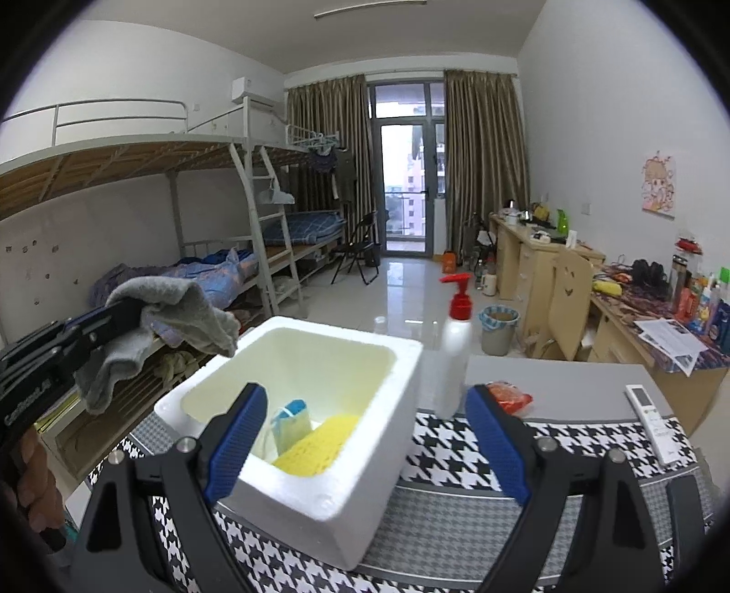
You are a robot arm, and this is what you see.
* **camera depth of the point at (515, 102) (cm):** 247.9
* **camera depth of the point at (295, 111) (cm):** 328.4
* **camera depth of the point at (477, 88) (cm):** 255.9
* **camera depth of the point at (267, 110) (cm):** 296.9
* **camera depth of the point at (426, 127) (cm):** 314.6
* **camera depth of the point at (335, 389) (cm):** 28.9
